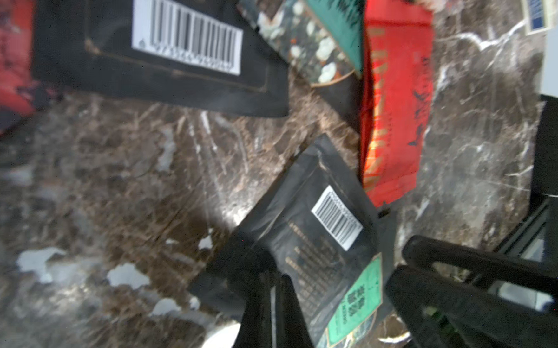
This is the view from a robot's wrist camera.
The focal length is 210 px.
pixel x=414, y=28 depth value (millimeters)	109
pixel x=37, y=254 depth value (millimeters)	66
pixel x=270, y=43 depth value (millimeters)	84
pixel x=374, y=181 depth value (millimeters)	124
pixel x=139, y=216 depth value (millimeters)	77
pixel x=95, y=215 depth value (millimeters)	71
